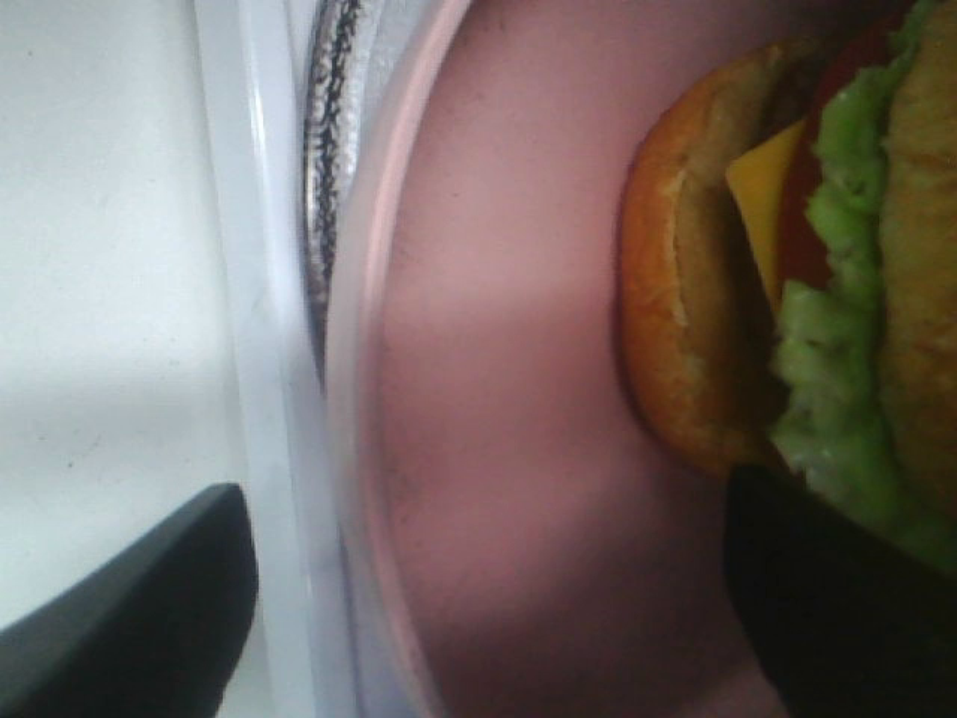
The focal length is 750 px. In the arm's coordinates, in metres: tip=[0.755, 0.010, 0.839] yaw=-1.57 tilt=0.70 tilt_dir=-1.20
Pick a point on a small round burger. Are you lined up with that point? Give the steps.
Small round burger: at (793, 283)
Where the gripper would land if lowered straight down: (430, 501)
Offset right in the picture ≈ 0.044 m
Offset up in the picture ≈ 0.039 m
Picture right, in the arm's axes = (cos(yaw), sin(yaw)) = (cos(-1.57), sin(-1.57)) = (0.001, -1.000)
Picture up, in the arm's axes = (-sin(yaw), cos(yaw)) = (1.000, 0.001)
Move = offset right · picture right + offset up · picture up = 0.044 · (0.001, -1.000) + 0.039 · (1.000, 0.001) = (0.039, -0.044) m
New position = tip + move = (0.755, 0.010) + (0.039, -0.044) = (0.794, -0.034) m
Distance to move = √(0.039² + (-0.044)²) = 0.059 m
Lined up (within 0.02 m)? 0.059 ≥ 0.02, so no
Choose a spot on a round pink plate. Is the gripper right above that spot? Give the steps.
Round pink plate: at (509, 449)
Where the gripper would land if lowered straight down: (430, 501)
Offset right in the picture ≈ 0.022 m
Offset up in the picture ≈ 0.005 m
Picture right, in the arm's axes = (cos(yaw), sin(yaw)) = (cos(-1.57), sin(-1.57)) = (0.001, -1.000)
Picture up, in the arm's axes = (-sin(yaw), cos(yaw)) = (1.000, 0.001)
Move = offset right · picture right + offset up · picture up = 0.022 · (0.001, -1.000) + 0.005 · (1.000, 0.001) = (0.005, -0.022) m
New position = tip + move = (0.755, 0.010) + (0.005, -0.022) = (0.760, -0.012) m
Distance to move = √(0.005² + (-0.022)²) = 0.023 m
Lined up (within 0.02 m)? 0.023 ≥ 0.02, so no
